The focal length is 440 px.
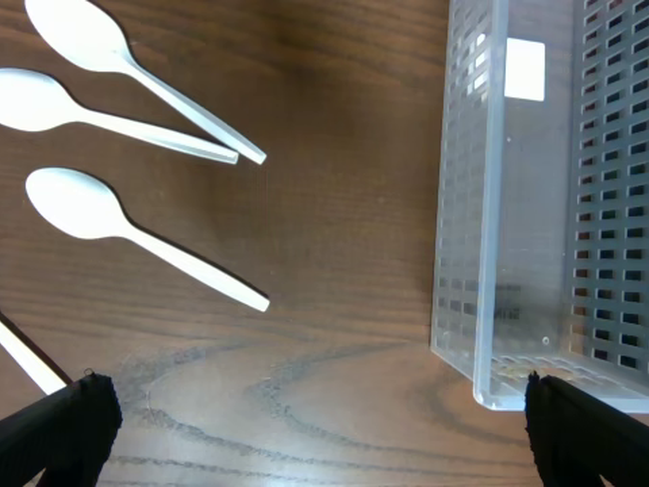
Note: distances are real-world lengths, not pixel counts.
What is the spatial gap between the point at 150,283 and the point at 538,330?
274 mm

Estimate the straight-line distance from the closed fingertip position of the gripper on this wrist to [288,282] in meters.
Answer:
0.199

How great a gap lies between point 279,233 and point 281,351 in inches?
3.07

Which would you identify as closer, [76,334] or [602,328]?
[76,334]

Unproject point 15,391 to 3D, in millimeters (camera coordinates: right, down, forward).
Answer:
(-188, 90, 261)

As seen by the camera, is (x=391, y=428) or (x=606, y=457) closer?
(x=606, y=457)

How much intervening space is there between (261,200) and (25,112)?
155 millimetres

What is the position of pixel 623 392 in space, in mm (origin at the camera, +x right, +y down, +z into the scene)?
(168, 84, 246)

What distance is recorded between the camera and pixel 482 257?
0.233m

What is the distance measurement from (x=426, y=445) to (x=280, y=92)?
0.263 m

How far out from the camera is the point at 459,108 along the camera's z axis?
0.288m

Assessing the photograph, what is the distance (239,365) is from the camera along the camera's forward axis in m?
0.285

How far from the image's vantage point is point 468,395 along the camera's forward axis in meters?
0.313

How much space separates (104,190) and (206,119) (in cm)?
7.8

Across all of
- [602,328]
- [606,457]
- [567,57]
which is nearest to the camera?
[606,457]

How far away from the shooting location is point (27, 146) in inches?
10.51

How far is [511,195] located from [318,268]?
0.153 m

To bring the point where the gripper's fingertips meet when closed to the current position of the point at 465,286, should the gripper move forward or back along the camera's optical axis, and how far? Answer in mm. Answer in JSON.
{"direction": "forward", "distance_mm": 158}

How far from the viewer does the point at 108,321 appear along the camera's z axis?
10.70 inches

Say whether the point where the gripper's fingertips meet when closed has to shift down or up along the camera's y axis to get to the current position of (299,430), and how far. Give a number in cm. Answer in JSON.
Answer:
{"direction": "down", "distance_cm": 9.0}

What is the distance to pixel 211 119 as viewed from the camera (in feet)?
0.939

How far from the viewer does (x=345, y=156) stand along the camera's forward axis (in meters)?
0.303

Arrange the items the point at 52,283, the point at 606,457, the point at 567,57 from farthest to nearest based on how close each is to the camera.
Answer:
the point at 567,57, the point at 52,283, the point at 606,457

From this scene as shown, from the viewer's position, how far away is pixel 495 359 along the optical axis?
1.013ft

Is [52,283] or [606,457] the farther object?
[52,283]

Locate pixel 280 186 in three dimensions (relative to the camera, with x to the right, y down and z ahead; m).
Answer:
(-0.030, -0.038, 0.294)

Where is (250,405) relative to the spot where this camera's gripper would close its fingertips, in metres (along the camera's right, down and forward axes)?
(-0.046, 0.072, 0.190)
